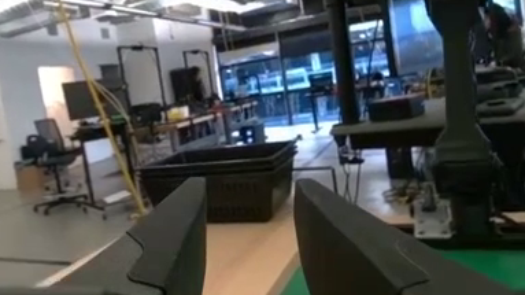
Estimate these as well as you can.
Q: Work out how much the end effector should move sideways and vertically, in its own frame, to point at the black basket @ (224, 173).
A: 0.6 centimetres right, then 14.3 centimetres down
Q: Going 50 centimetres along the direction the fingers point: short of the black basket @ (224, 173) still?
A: No
